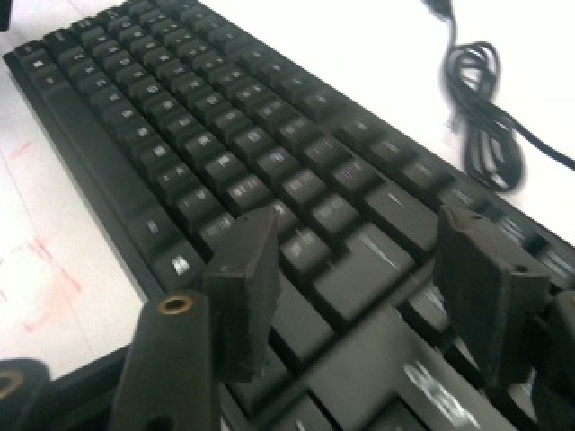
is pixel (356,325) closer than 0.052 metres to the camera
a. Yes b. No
b.
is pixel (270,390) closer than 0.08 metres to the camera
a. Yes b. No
b.
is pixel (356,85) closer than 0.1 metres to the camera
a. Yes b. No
b.
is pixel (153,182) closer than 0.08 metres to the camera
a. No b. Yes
a.
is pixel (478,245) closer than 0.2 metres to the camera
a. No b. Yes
b.
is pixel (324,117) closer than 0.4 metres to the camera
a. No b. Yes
b.
